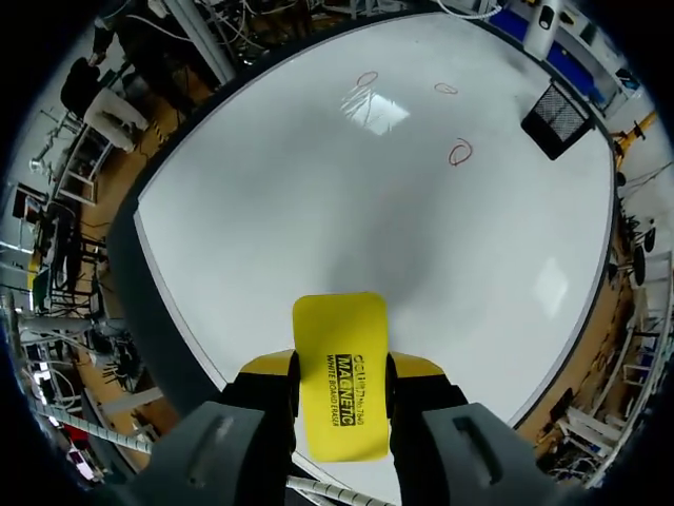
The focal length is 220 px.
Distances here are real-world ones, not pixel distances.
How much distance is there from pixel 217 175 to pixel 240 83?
190mm

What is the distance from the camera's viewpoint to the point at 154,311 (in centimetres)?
20.7

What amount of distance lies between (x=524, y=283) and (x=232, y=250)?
0.300m

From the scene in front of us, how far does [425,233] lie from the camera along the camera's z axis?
0.187 meters

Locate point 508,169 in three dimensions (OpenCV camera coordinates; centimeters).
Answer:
(19.0, -10.2, 18.7)

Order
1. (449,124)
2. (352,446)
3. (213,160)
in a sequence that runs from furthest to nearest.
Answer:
(213,160)
(449,124)
(352,446)

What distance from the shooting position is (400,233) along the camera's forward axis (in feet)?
0.622

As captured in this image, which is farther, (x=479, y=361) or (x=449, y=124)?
(x=449, y=124)

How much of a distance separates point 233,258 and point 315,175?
11.6 centimetres

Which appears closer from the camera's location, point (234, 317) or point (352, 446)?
point (352, 446)

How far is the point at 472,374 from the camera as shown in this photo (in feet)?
0.534

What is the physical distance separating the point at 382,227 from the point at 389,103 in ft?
0.516

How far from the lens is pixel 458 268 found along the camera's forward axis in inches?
7.07

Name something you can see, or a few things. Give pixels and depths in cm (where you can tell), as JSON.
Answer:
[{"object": "black mesh cup", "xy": [557, 109]}, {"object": "yellow rectangular eraser", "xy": [337, 337], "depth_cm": 10.2}, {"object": "white board", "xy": [317, 201], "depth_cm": 20.1}]

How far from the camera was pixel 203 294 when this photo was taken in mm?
201

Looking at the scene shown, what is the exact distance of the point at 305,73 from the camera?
23.6cm

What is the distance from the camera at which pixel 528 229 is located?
6.90 inches

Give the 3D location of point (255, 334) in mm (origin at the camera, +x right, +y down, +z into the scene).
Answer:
(-82, 72, 190)
